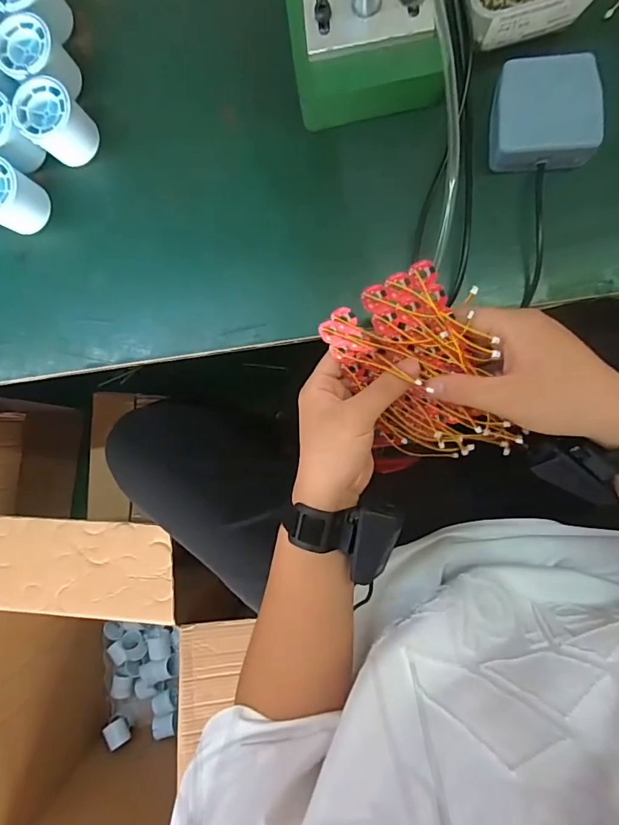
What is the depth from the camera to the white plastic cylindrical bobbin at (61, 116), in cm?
43.0
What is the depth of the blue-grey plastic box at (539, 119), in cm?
37.4
